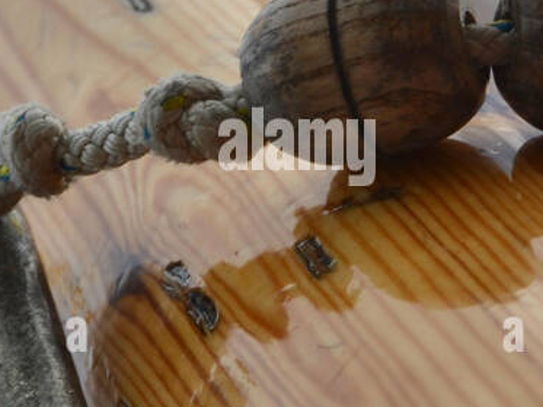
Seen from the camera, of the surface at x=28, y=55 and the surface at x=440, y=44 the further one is the surface at x=28, y=55.
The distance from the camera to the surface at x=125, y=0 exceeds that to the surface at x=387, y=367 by 0.100 metres.
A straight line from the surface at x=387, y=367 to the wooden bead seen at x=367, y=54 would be 0.060 metres long.
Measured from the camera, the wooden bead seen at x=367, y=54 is 0.489 metres away.
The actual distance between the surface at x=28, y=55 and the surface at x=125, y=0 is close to 0.025 metres.
